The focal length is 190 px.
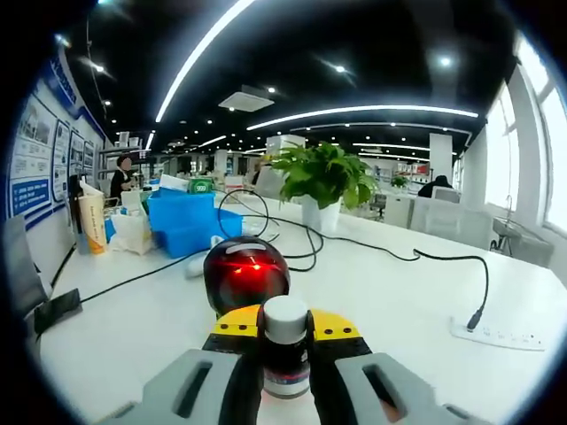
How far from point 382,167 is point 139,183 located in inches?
215.07

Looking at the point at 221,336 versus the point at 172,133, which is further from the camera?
the point at 172,133

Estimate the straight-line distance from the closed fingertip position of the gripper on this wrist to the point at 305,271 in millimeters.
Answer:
271

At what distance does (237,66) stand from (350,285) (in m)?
3.511

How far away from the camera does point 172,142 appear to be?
504.3cm

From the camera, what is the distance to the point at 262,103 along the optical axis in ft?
11.387

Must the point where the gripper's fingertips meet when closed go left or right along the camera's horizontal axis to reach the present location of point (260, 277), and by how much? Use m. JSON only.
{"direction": "left", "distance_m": 0.038}

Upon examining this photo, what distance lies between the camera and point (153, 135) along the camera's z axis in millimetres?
4871

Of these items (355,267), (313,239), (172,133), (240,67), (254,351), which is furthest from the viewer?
(172,133)

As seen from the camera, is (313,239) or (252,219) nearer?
(313,239)

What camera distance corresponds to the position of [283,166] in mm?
583

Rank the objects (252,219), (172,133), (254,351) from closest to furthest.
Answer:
(254,351)
(252,219)
(172,133)

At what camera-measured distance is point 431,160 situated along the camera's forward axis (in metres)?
3.679

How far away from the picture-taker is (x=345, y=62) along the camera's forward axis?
202.3 cm

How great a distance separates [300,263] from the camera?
1.397 feet

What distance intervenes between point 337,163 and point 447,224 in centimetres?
66.2

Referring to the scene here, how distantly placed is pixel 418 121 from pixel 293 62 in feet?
10.860

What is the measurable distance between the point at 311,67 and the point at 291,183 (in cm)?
294.3

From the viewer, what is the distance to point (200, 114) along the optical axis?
13.666 feet

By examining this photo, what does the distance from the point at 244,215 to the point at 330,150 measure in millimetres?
486

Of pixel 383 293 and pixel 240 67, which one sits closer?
pixel 383 293

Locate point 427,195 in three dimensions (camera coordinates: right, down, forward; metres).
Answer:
(1.837, -0.320, 2.040)

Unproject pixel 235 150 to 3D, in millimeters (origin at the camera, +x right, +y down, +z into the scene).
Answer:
(-1662, -2028, 5087)

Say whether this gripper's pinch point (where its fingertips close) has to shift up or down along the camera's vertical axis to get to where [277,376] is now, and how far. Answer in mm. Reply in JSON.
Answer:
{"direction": "down", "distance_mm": 49}

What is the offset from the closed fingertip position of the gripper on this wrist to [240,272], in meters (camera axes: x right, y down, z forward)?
(-0.053, -0.011, 0.019)

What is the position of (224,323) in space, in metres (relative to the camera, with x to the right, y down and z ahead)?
(-0.035, 0.054, 0.081)

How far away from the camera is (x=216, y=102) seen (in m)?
3.593
